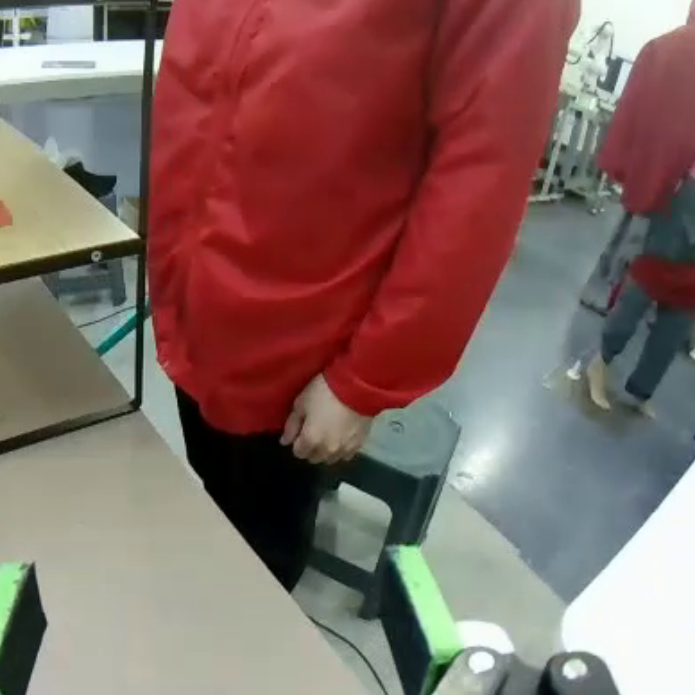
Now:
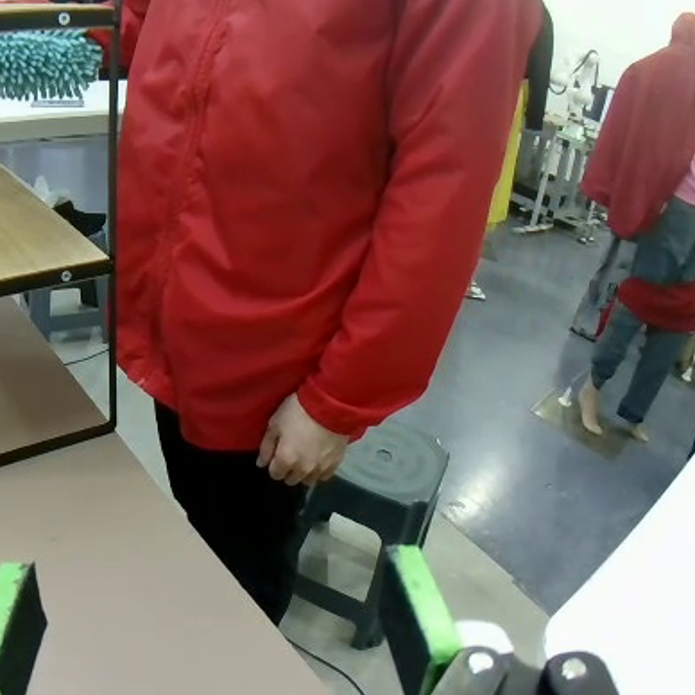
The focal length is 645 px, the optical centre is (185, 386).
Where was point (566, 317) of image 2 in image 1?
[576, 289]
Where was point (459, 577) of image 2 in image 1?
[466, 550]
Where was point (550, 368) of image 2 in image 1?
[559, 339]
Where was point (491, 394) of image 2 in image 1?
[500, 365]
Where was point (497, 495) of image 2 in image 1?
[504, 467]
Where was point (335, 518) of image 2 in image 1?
[345, 487]
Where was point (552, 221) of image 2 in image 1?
[563, 191]
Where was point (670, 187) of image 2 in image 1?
[686, 165]
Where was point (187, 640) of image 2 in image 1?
[217, 626]
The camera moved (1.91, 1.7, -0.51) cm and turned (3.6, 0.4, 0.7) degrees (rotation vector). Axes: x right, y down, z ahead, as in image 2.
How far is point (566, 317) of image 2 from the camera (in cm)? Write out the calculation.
Same point in image 1: (576, 289)
Lens distortion: too large to triangulate
Depth ≈ 297.6 cm
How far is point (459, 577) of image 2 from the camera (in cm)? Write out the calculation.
Same point in image 1: (466, 550)
Lens distortion: too large to triangulate
Depth ≈ 155.6 cm
